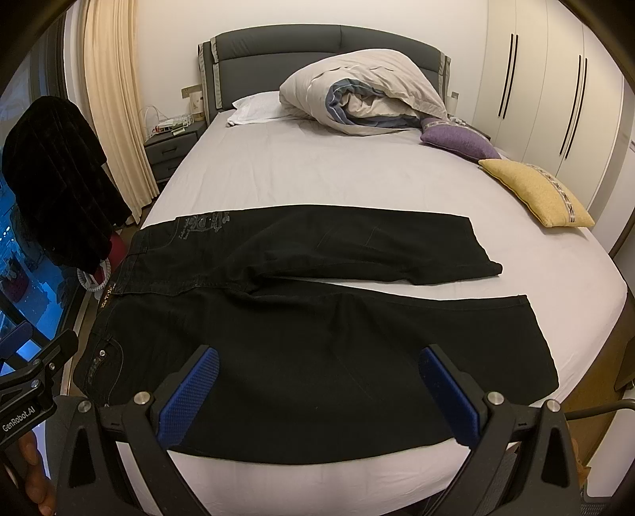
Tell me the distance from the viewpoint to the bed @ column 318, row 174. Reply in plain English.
Estimated at 61.1 cm.

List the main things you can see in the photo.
Bed, black pants, duvet, pillows, nightstand, curtain, wardrobe, gripper

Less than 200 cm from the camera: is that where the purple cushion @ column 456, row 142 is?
yes

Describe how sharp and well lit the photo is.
Fairly sharp and evenly lit

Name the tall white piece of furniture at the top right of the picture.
A wardrobe

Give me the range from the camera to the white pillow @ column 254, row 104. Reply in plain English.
The camera is 121.8 cm from the white pillow @ column 254, row 104.

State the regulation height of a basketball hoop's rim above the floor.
A regulation basketball rim is 10 feet, or about 3.05 metres, above the floor.

